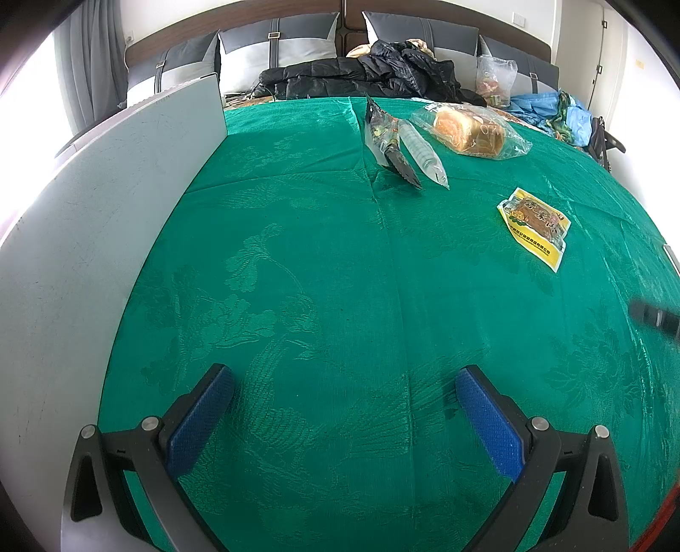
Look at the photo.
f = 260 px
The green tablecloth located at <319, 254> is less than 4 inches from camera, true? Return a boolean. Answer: False
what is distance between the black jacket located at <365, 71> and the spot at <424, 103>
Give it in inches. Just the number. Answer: 20.5
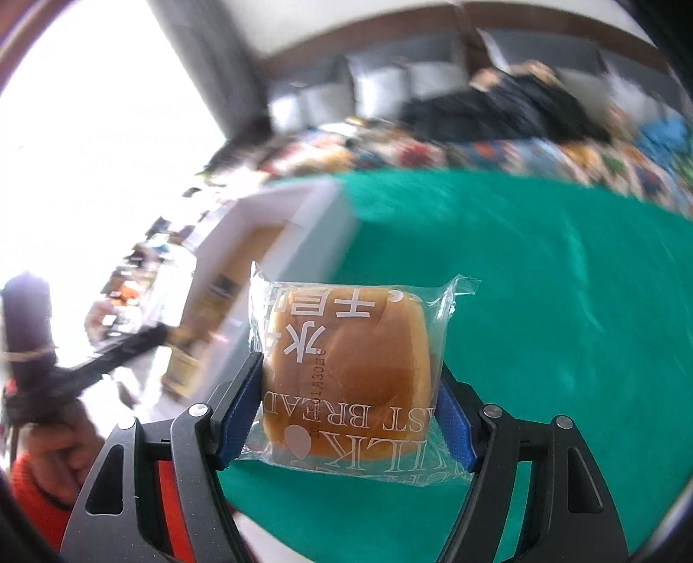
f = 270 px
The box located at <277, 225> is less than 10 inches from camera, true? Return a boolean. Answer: False
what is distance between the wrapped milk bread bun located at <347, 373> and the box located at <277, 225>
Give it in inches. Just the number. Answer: 23.1
